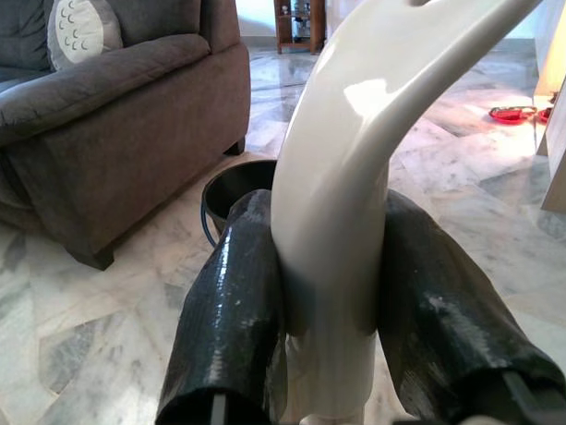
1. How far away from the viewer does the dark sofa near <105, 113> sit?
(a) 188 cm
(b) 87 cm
b
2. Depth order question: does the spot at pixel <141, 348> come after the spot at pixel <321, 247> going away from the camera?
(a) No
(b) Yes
b
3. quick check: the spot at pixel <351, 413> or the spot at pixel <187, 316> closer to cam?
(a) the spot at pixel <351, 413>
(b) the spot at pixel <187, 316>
b
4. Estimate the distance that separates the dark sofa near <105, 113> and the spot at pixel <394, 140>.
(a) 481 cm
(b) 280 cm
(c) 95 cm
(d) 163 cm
c
